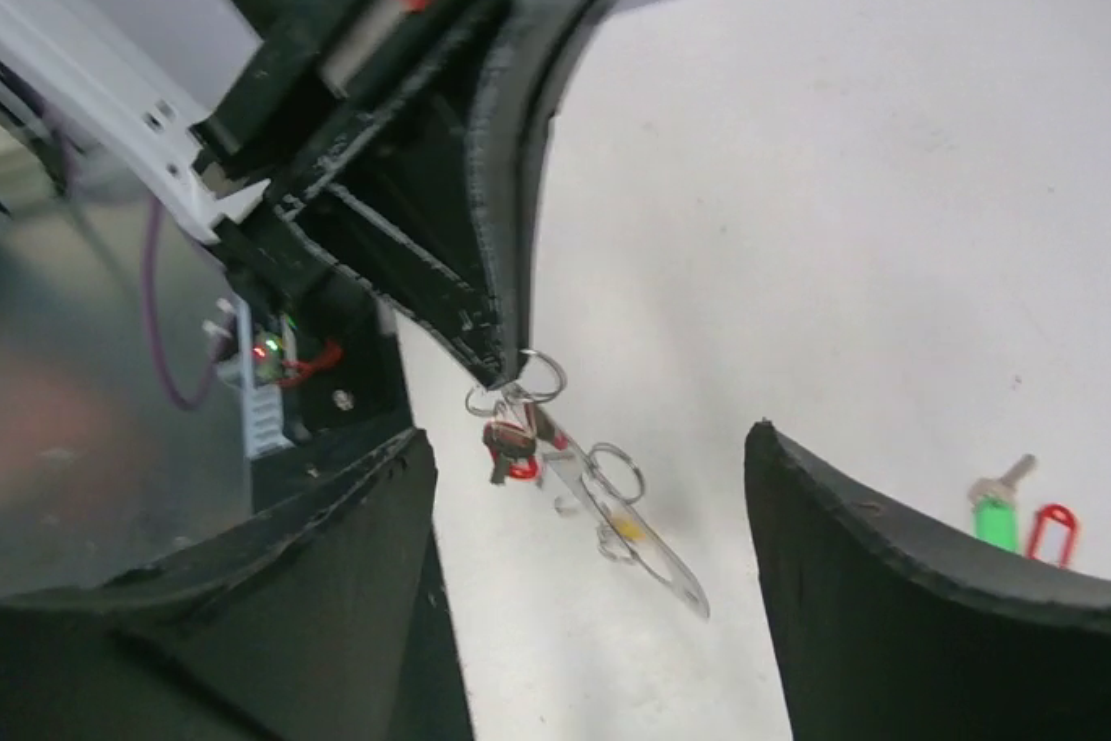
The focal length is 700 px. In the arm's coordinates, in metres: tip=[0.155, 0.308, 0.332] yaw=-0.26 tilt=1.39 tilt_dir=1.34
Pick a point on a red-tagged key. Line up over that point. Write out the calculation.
Red-tagged key: pixel (1055, 522)
Where the gripper would land: (657, 639)
Error right in the image ~ 0.248 m
Error up in the image ~ 0.063 m
Image right, in the arm's axes = (cos(yaw), sin(yaw)) = (cos(-0.26), sin(-0.26)) = (0.966, -0.257)
Image up, in the arm's axes = (-sin(yaw), cos(yaw)) = (0.257, 0.966)
Move = error right * image right + error up * image up = 0.248 * (0.966, -0.257) + 0.063 * (0.257, 0.966) = (0.256, -0.003) m
Target = tip + move = (0.155, 0.308) + (0.256, -0.003) = (0.411, 0.305) m
Distance to move = sqrt(0.256**2 + (-0.003)**2) = 0.256 m
Lined up to begin with (within 0.02 m)? 0.256 >= 0.02, so no
